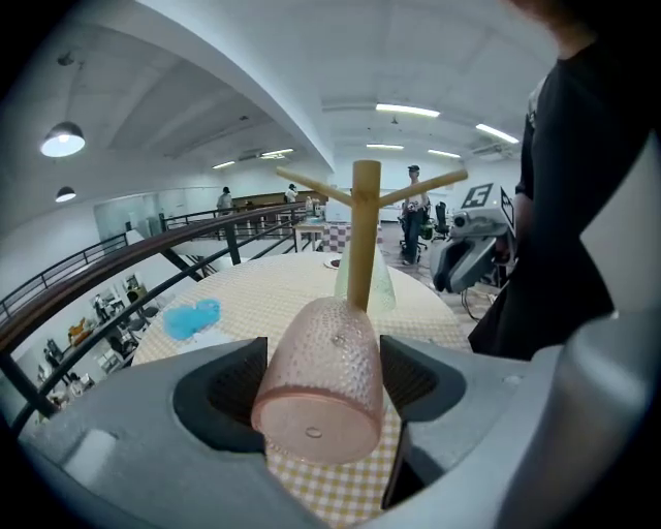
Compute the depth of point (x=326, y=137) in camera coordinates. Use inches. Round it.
159 in
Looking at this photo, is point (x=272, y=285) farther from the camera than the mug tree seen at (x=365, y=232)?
yes
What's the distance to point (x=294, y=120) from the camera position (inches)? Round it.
66 in
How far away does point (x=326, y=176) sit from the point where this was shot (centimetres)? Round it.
601 cm
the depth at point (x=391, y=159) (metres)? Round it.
5.45 m
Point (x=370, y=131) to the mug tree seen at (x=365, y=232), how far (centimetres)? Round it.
629 cm
